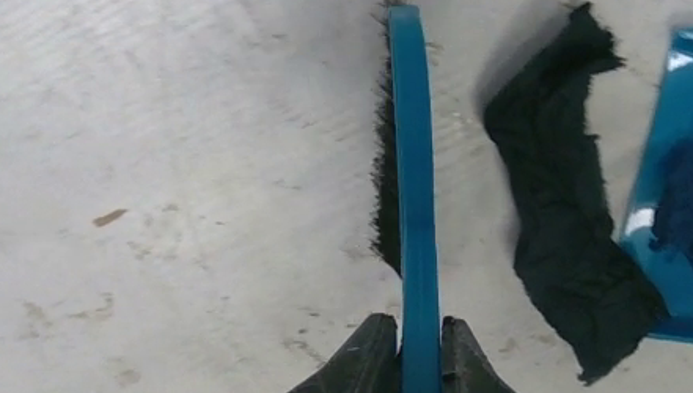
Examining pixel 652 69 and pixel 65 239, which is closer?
pixel 652 69

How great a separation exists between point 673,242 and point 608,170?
0.140 feet

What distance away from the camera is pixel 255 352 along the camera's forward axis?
11.25 inches

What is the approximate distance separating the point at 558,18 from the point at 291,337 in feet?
0.531

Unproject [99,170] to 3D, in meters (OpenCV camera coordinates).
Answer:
(-0.085, -0.008, 0.253)

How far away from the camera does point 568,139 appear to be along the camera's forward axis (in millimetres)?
244

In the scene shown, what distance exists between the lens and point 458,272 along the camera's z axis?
27.4 centimetres

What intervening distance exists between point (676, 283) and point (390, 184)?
0.435 ft

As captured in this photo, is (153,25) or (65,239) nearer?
(153,25)

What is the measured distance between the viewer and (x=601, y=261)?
25.9 centimetres

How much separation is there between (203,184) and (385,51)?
0.081 m

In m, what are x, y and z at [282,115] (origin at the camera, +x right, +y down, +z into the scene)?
(-0.022, -0.028, 0.246)

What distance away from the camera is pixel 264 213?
0.260 m

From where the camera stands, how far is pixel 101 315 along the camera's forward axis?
0.906 feet

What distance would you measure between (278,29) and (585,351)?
0.582ft

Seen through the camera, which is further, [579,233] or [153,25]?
[579,233]

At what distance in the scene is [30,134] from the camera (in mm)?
246

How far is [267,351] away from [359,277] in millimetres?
51

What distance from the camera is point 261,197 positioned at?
258 millimetres

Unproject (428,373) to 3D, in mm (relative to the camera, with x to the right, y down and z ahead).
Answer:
(14, 30, 113)

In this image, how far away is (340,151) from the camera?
25.2 centimetres
